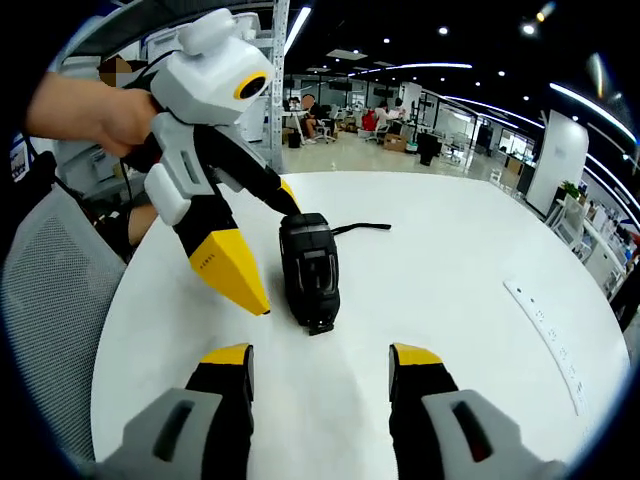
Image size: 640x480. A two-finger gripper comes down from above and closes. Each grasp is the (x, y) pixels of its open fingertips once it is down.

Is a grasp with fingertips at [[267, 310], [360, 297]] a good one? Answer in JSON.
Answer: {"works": false, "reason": "misses"}

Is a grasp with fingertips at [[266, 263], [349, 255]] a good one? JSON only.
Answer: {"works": true}

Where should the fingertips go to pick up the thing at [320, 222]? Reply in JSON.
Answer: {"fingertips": [[272, 270], [346, 260]]}

